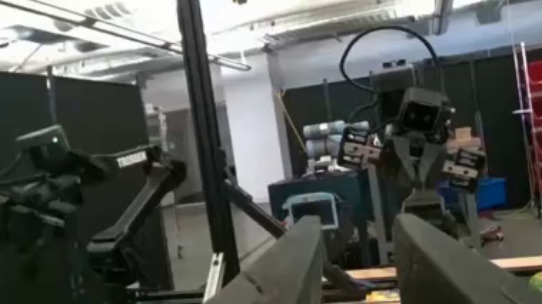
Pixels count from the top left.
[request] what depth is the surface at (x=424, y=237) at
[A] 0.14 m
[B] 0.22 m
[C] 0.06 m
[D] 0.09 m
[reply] D
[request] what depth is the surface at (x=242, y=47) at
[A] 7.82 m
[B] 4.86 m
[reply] B
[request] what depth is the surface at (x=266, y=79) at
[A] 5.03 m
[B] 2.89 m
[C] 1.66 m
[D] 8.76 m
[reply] A
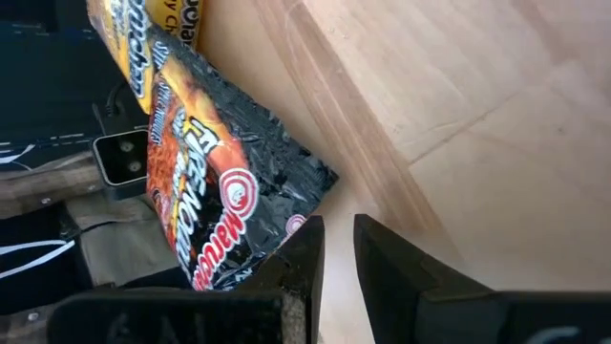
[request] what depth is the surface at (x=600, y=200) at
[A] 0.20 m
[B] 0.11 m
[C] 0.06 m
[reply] C
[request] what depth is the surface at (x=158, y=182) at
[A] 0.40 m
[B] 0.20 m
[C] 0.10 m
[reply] B
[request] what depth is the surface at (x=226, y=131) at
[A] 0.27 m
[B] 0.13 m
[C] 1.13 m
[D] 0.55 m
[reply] B
